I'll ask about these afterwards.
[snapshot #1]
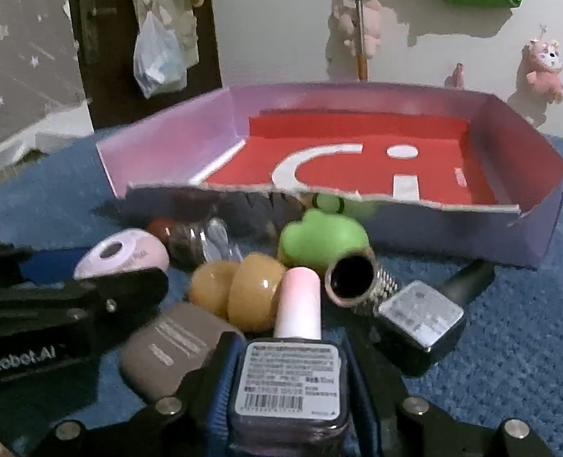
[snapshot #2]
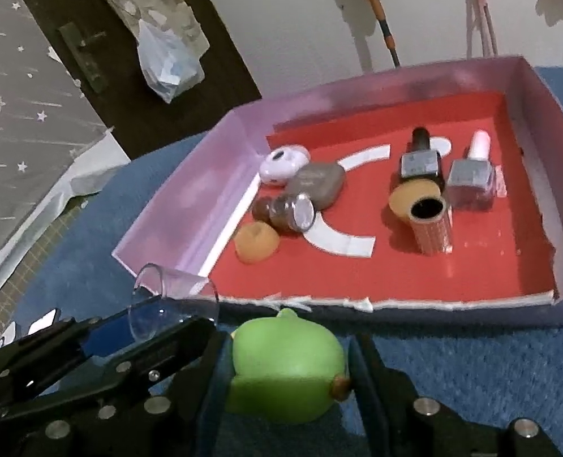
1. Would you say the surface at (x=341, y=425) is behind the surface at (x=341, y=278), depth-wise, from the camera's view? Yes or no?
No.
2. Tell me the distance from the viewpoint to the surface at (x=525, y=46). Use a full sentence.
The distance from the camera to the surface at (x=525, y=46) is 37 inches.
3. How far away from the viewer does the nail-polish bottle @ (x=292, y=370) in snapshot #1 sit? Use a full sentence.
The nail-polish bottle @ (x=292, y=370) in snapshot #1 is at a depth of 4 inches.
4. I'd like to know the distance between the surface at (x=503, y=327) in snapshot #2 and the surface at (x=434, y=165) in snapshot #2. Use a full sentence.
Taking depth into account, the surface at (x=503, y=327) in snapshot #2 and the surface at (x=434, y=165) in snapshot #2 are 5 inches apart.
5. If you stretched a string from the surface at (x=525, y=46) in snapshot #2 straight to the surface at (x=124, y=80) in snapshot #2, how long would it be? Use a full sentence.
The distance of the surface at (x=525, y=46) in snapshot #2 from the surface at (x=124, y=80) in snapshot #2 is about 56 inches.
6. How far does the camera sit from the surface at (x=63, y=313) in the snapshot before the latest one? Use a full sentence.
Seen from the camera, the surface at (x=63, y=313) in the snapshot before the latest one lies at a depth of 3 inches.
